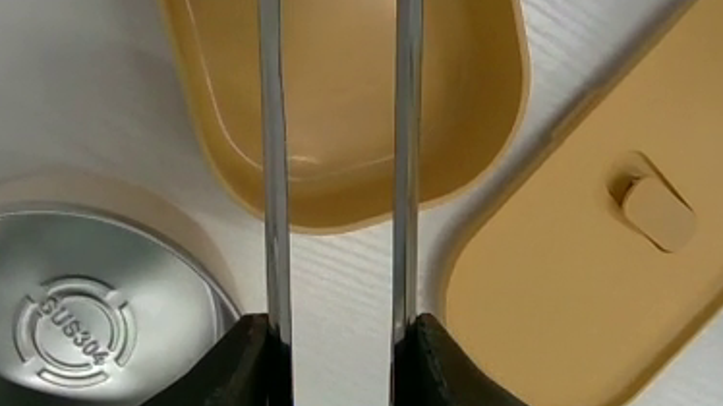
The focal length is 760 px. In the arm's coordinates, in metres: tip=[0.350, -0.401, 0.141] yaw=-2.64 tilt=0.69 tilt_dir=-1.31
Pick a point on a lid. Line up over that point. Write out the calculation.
Lid: pixel (685, 171)
Going straight down, the gripper lands at: (277, 225)
Gap right in the picture ≈ 0.156 m
Gap up in the picture ≈ 0.014 m
Picture right, in the arm's axes = (cos(yaw), sin(yaw)) = (cos(-2.64), sin(-2.64)) = (-0.877, -0.481)
Picture up, in the arm's axes = (-sin(yaw), cos(yaw)) = (0.481, -0.877)
Move = gap right * picture right + gap up * picture up = 0.156 * (-0.877, -0.481) + 0.014 * (0.481, -0.877) = (-0.130, -0.087) m
Goal = tip + move = (0.350, -0.401) + (-0.130, -0.087) = (0.220, -0.488) m
Length of the move = sqrt((-0.130)^2 + (-0.087)^2) = 0.156 m
Lined up before the move (within 0.02 m)? 0.156 >= 0.02, so no
